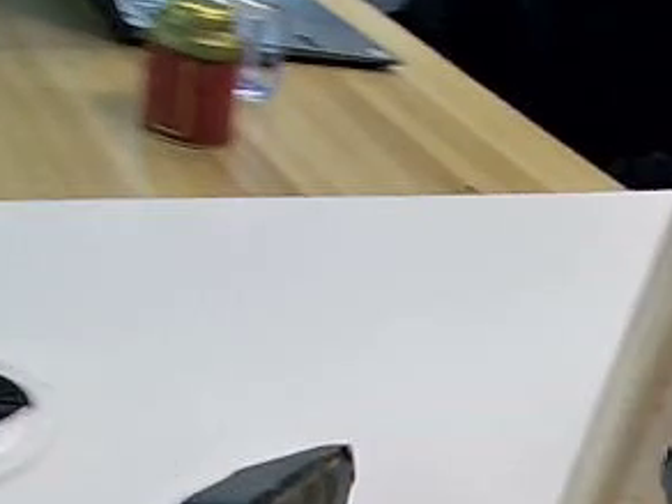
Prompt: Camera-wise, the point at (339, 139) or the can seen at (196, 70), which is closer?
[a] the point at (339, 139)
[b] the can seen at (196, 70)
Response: b

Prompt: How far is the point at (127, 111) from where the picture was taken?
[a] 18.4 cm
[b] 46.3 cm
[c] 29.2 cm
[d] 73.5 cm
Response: b

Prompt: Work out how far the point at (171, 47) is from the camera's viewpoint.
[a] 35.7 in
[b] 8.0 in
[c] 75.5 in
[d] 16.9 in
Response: d

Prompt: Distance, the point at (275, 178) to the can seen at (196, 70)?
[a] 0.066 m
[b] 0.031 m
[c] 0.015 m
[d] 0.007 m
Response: a

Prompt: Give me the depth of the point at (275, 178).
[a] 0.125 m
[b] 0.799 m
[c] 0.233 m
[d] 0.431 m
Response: d

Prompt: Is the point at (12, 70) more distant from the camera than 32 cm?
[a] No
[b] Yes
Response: b

